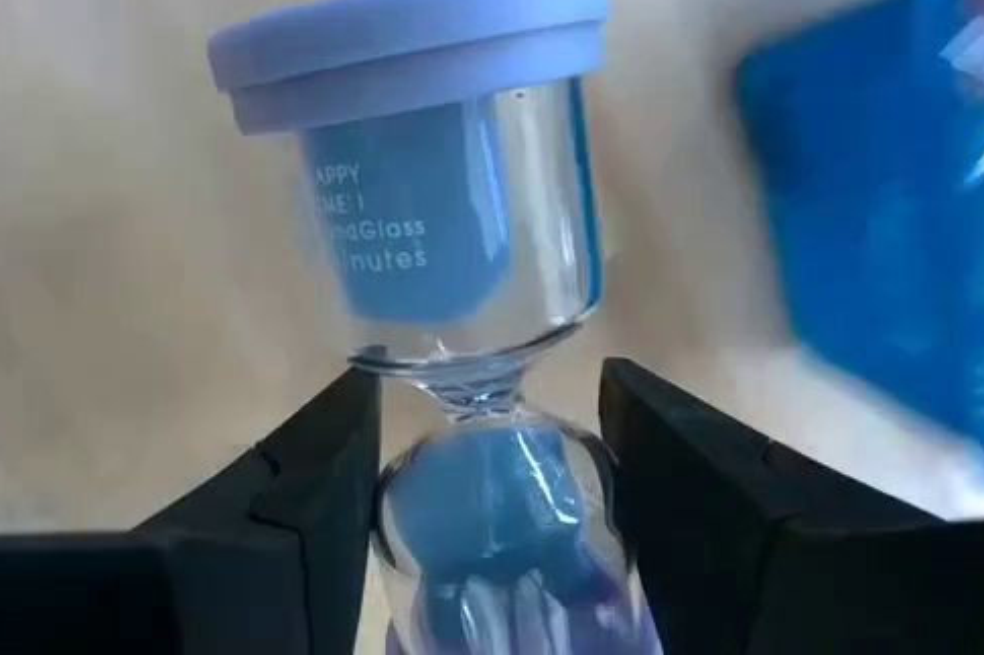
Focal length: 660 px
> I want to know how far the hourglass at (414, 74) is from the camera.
Approx. 6.2 centimeters.
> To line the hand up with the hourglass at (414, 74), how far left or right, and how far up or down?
1.3 centimeters left, then 5.2 centimeters up.
